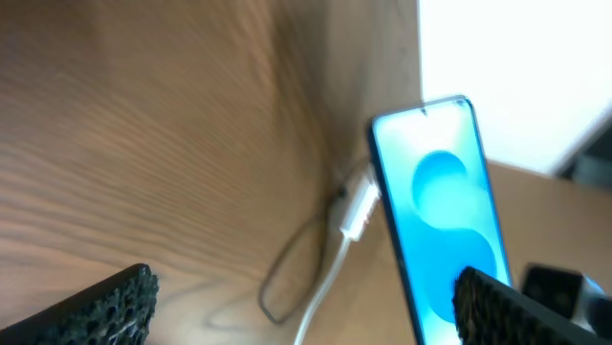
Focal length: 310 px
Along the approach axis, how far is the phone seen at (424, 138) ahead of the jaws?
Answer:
9.1 cm
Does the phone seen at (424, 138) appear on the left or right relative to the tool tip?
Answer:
right
